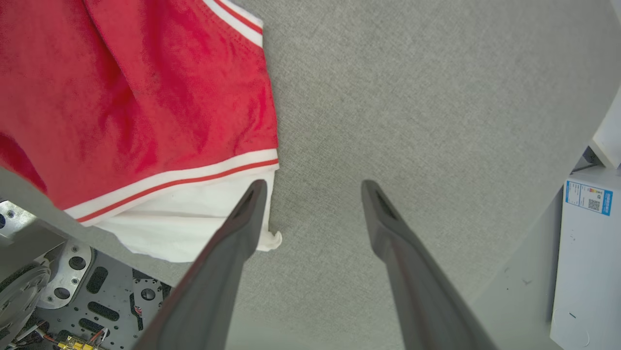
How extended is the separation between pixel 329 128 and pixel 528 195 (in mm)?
235

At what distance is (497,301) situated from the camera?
310mm

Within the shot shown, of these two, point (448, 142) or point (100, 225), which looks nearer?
point (100, 225)

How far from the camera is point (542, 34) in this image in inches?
8.34

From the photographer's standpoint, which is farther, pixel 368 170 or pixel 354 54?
pixel 368 170

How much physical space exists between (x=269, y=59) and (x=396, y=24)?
10.3 centimetres

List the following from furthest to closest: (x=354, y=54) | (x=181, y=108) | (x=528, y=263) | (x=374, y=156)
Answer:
(x=528, y=263) > (x=374, y=156) > (x=354, y=54) > (x=181, y=108)

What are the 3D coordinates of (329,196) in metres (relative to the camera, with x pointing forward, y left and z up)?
(0.206, -0.018, -0.021)

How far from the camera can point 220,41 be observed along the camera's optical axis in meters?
0.156

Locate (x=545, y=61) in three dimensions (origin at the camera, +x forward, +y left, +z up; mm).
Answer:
(218, -231, 108)

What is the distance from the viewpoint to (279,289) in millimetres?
225

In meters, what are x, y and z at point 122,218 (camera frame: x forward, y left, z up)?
(0.178, 0.143, -0.035)

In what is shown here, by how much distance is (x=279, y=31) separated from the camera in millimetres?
170

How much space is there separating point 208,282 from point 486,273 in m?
0.309

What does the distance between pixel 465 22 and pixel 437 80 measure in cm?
5.4

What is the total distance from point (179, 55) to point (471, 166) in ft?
0.855

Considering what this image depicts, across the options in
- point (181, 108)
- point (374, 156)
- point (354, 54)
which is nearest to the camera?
point (181, 108)

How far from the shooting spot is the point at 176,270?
0.702 ft

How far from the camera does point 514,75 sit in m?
0.213

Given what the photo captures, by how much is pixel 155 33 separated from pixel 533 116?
33.2 cm

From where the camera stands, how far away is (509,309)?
0.333 meters

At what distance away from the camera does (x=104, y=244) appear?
20.1 centimetres

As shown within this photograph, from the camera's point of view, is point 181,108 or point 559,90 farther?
point 559,90
